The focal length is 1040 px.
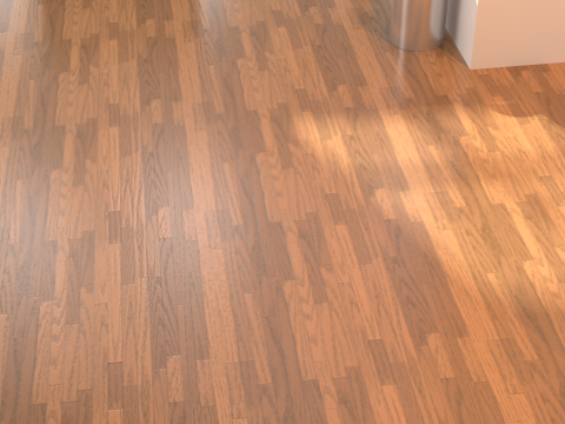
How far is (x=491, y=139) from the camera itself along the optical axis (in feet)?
13.7

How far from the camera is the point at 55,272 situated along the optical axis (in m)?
3.50

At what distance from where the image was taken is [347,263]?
3.53 meters

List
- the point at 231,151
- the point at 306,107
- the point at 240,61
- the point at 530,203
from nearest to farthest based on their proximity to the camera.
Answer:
the point at 530,203, the point at 231,151, the point at 306,107, the point at 240,61

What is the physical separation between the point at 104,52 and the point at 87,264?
5.20 feet

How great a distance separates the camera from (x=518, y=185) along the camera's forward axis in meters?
3.90

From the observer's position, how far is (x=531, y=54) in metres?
4.63

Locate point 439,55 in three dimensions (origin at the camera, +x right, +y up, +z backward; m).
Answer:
(0.70, 0.69, -4.74)

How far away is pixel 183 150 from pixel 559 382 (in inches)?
69.0

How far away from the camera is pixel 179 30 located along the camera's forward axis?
500 cm

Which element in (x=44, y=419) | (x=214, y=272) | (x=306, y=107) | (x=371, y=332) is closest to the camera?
(x=44, y=419)

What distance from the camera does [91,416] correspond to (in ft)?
9.71

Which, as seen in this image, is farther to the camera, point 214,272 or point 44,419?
point 214,272

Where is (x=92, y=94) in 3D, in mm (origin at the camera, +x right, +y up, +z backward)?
(-824, 507, -4495)

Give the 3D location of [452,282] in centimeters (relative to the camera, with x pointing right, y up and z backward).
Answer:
(55, -23, -345)

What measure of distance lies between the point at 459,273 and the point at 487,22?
1.47m

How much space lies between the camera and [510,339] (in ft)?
10.6

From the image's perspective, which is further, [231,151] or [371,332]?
[231,151]

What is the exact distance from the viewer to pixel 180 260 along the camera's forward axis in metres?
3.55

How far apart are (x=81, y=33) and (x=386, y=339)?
8.23ft

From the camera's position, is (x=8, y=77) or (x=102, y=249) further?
(x=8, y=77)

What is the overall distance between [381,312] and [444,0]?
1.89m

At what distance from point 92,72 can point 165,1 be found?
782mm
